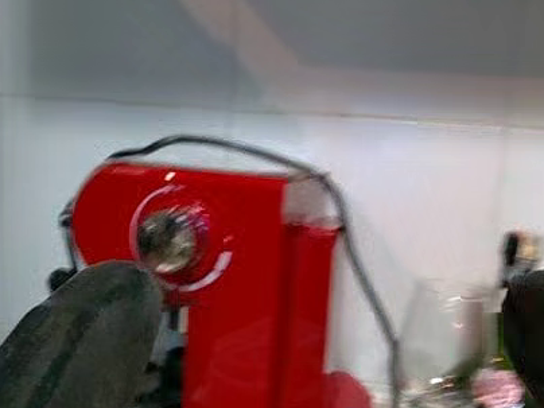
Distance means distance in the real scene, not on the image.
The distance from point (399, 222) to point (474, 115) is 5.1 inches.
In camera coordinates, point (117, 296) has a depth of 3.2 inches.
The camera is separated from point (519, 309) by 3.7 inches.
Measured from the camera, point (399, 222) is 22.0 inches away.
Along the camera's viewing axis, point (447, 197) is 21.6 inches out.
From the camera, point (286, 82) is more distant than point (237, 271) by 8.0 inches.
From point (286, 82) to point (117, 296) it is 20.6 inches.
